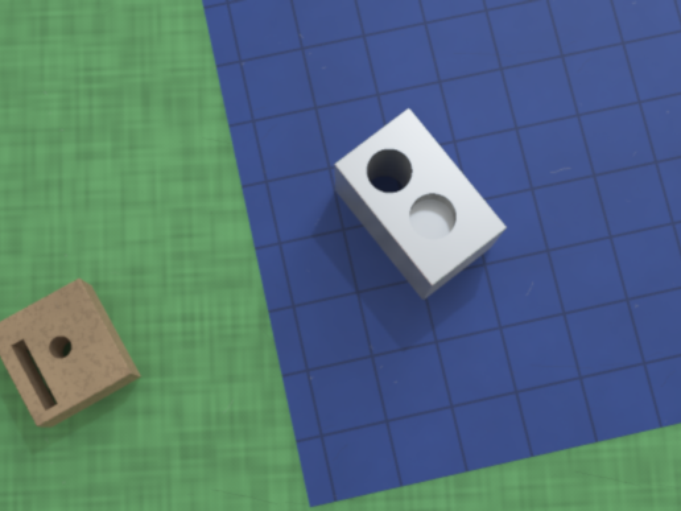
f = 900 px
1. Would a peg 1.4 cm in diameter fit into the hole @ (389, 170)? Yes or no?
yes
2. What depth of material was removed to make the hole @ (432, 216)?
1.3 cm
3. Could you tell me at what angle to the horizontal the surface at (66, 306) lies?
0 degrees
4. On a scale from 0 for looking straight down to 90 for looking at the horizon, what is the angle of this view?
12 degrees
